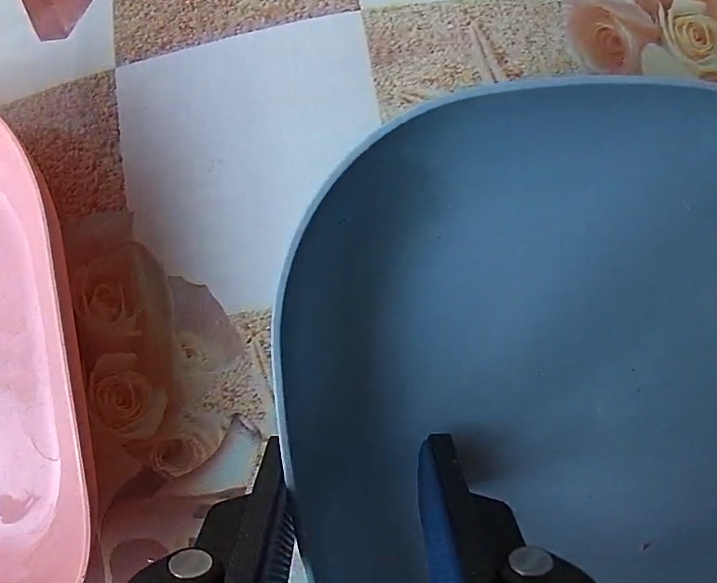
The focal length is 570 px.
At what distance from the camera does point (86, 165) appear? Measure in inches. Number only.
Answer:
5.8
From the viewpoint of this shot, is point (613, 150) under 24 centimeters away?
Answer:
Yep
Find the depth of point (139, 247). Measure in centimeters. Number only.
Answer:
14.9
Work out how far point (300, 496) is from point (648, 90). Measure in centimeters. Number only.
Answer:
10.6
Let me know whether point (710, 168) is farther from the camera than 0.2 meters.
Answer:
Nope
